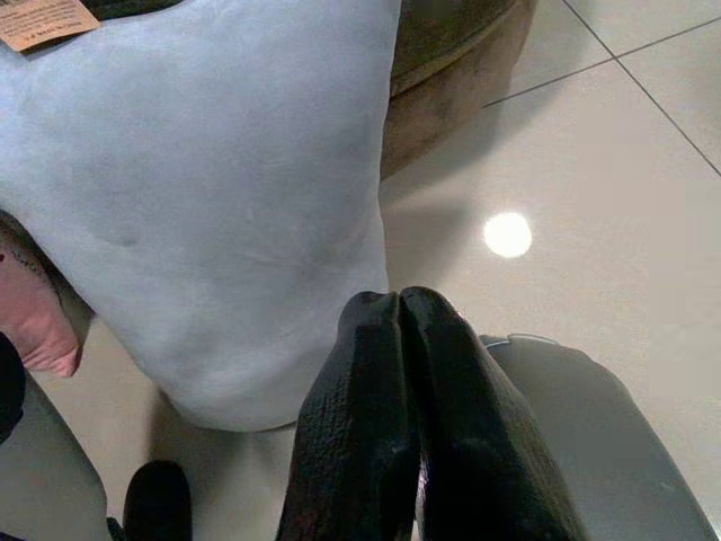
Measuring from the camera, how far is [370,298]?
0.10 metres

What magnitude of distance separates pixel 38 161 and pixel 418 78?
0.31 metres

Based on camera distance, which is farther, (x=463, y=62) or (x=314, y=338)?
(x=463, y=62)

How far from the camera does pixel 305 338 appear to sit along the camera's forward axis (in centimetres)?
32.7

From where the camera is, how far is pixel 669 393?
1.615 feet

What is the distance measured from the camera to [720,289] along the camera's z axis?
1.725 feet

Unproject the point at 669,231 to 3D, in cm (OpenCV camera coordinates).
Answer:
(38.0, -4.2, 55.8)

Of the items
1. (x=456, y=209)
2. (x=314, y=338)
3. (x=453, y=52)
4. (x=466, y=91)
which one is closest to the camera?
(x=314, y=338)

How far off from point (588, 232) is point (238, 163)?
489mm

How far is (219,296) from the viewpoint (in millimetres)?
277

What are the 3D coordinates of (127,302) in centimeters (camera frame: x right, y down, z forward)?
(-14.2, 2.2, 28.1)

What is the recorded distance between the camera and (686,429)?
47.7 cm

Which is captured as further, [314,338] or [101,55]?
[314,338]

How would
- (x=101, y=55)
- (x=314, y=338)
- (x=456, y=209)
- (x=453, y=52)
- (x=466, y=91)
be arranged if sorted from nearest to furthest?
(x=101, y=55) → (x=314, y=338) → (x=453, y=52) → (x=466, y=91) → (x=456, y=209)

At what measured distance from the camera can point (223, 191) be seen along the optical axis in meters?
0.23

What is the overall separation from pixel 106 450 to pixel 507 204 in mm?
570

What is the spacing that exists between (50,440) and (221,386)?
0.378 feet

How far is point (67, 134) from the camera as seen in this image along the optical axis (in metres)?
0.21

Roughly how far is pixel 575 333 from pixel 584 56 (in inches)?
16.37

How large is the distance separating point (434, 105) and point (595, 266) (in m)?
0.28

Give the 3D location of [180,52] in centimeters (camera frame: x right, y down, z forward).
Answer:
(-8.1, -9.7, 20.7)

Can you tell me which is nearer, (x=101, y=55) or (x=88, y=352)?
(x=101, y=55)

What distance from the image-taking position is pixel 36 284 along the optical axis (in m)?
0.51
